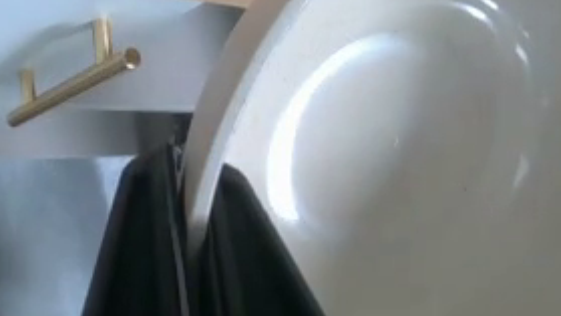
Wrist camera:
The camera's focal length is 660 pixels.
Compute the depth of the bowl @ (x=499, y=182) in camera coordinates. Around 6.8 inches.
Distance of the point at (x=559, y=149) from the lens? Around 6.8 inches.
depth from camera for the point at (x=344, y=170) Around 6.5 inches.
